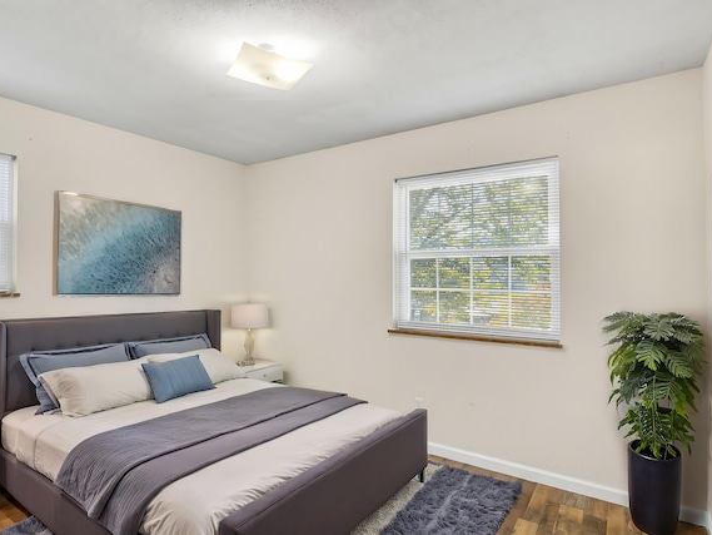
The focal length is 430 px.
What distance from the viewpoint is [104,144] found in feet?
11.6

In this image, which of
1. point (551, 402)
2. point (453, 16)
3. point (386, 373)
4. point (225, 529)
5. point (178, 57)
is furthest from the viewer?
point (386, 373)

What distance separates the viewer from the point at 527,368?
308 cm

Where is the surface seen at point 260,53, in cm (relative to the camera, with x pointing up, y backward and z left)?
(110, -223, 49)

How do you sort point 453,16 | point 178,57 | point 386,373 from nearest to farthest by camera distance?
point 453,16
point 178,57
point 386,373

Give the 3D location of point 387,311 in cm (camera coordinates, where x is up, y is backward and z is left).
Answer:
(-38, -377, -27)

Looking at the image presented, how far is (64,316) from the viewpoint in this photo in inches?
131

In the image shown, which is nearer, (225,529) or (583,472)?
(225,529)

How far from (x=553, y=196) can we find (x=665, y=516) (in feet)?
6.50

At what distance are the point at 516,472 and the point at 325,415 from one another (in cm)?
149

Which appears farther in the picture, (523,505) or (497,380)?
(497,380)

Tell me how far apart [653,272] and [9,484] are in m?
4.17

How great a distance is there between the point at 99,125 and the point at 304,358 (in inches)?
106

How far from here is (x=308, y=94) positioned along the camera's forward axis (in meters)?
2.93

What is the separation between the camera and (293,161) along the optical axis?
14.5 feet

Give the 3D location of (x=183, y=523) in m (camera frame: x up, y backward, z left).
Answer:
(-0.97, -1.65, 0.66)

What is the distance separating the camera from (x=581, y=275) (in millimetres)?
2897

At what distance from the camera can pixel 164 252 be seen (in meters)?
3.97

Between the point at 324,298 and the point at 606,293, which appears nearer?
the point at 606,293

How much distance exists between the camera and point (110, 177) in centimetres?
360

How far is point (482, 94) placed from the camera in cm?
294

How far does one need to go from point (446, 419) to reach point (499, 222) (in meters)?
1.59

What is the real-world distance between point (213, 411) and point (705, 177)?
3.25m
